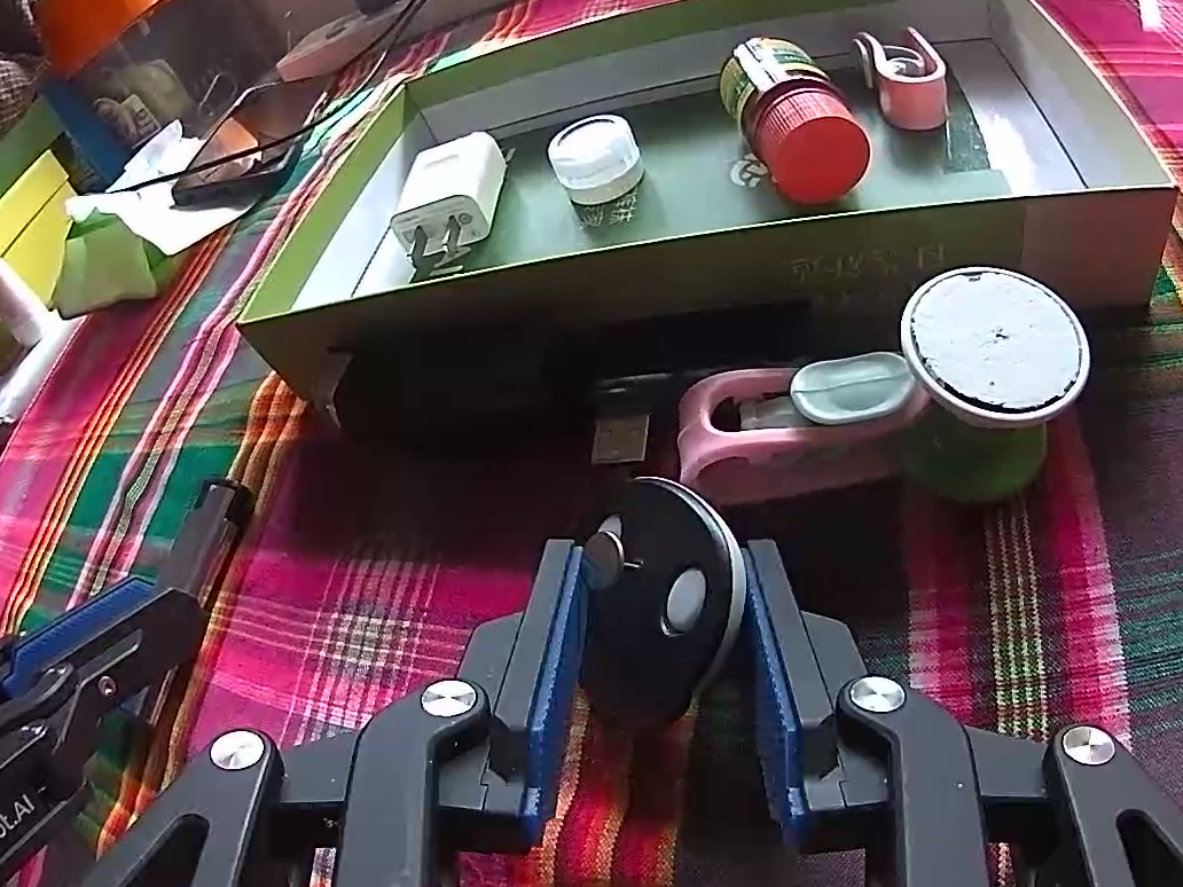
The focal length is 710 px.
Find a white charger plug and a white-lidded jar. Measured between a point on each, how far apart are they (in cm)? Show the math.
White charger plug: at (452, 197), depth ≈ 21.5 cm
White-lidded jar: at (595, 163), depth ≈ 20.9 cm
Gap in the image plane ≈ 4.8 cm
Depth gap = 21.5 - 20.9 = 0.6 cm
Straight-line distance = √(gap in the image plane² + depth gap²) = √(4.8² + 0.6²) = 4.8 cm
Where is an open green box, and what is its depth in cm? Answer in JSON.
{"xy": [1094, 214], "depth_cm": 12.1}
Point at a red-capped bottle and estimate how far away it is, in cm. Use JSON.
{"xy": [801, 123], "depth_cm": 16.9}
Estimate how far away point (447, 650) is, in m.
0.14
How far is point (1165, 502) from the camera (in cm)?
11.0
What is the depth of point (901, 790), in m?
0.06
